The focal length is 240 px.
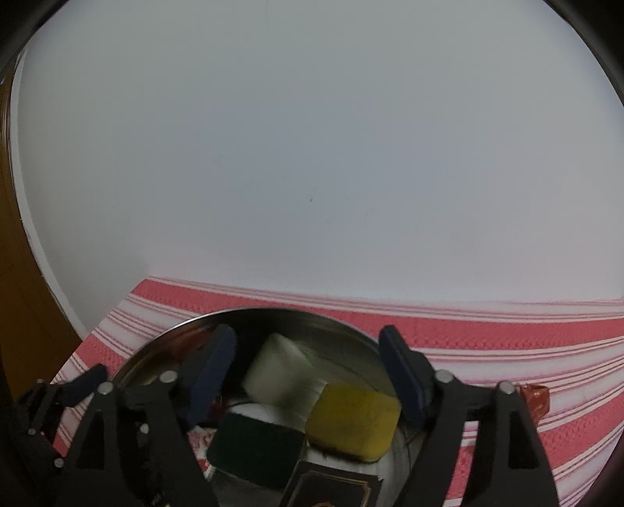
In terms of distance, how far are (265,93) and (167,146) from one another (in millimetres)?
169

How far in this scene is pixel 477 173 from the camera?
22.1 cm

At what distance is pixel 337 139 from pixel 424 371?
0.250 meters

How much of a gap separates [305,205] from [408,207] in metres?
0.128

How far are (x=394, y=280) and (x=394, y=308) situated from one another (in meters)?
0.046

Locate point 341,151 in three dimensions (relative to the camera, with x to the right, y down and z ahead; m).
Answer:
(0.039, -0.131, 0.250)

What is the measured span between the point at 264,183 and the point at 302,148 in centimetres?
6.7

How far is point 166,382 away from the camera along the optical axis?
0.227 feet

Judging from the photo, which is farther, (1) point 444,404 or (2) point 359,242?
(2) point 359,242

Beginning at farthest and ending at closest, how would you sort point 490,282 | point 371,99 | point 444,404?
point 490,282 → point 371,99 → point 444,404

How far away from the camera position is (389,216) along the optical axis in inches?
10.92

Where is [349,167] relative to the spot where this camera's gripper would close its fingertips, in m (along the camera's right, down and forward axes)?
(0.048, -0.151, 0.129)

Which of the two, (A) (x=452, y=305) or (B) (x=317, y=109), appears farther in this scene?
(A) (x=452, y=305)

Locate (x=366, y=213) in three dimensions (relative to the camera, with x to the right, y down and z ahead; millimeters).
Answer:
(74, -64, 282)

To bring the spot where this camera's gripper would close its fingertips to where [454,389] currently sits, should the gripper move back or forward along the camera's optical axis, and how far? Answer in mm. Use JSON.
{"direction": "back", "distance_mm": 65}

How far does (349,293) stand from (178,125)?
36.1 cm

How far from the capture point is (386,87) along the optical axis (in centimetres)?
19.9

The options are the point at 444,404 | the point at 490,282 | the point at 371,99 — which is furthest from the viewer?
the point at 490,282

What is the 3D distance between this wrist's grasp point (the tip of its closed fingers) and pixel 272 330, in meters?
0.138

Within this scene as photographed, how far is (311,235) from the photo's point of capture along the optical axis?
1.029ft

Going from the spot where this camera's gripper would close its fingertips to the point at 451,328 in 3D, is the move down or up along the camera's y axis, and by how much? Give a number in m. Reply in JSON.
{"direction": "down", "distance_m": 0.054}

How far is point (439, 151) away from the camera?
0.729 ft

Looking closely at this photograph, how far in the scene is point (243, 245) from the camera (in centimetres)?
34.6

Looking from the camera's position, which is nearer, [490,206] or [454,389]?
[454,389]

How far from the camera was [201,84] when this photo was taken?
0.224 m

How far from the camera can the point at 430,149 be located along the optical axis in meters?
0.223

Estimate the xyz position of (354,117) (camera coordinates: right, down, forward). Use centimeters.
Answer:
(5.4, -16.6, 22.7)
